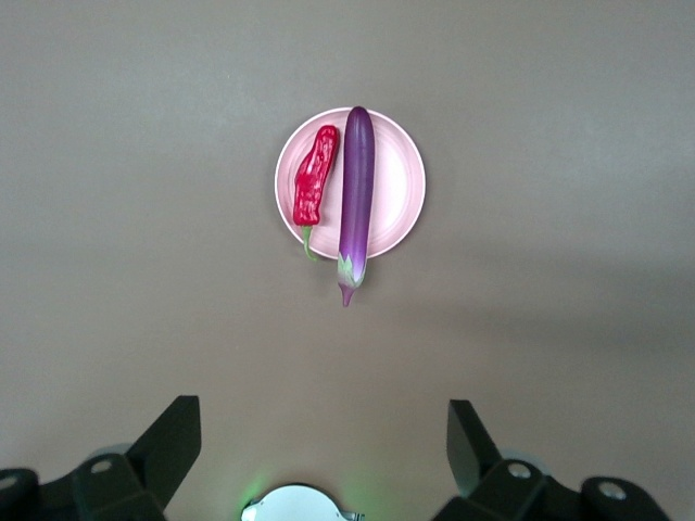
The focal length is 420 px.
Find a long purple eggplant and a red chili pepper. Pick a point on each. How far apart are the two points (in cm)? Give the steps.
Long purple eggplant: at (358, 167), depth ≈ 52.4 cm
Red chili pepper: at (315, 168), depth ≈ 54.3 cm
Offset across the image ≈ 5.6 cm
Depth offset = 54.3 - 52.4 = 1.9 cm
Distance = sqrt(offset across the image^2 + depth offset^2) = sqrt(5.6^2 + 1.9^2) = 5.9 cm
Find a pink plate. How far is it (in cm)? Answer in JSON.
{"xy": [399, 168], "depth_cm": 55.8}
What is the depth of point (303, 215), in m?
0.552
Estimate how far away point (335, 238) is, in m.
0.586
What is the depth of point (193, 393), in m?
0.659
